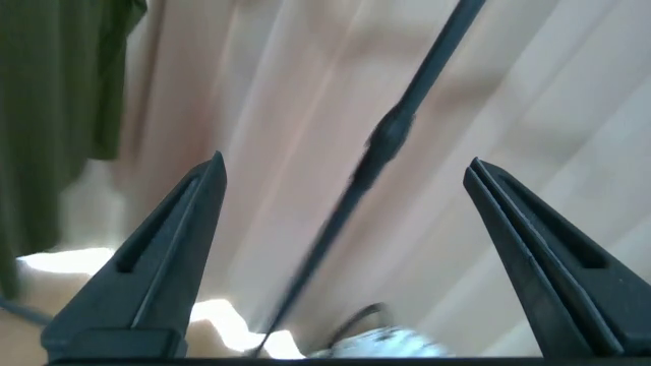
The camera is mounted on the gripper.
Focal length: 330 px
Give an estimate of the distance between point (220,59) and point (330,154). Give it in m. Roughly is fine.
0.24 metres
Give an estimate of the distance between point (517,59) and point (304,85). Give it in m. Roughly is fine.
0.33 metres
Give an estimate of the distance between point (420,69) and point (632,101). Give it in m. Roughly is fine.
0.35 metres
Tell me how far into the scene point (330,154) sits, measured from the camera. Give it in m. Roughly is fine.
0.60 metres
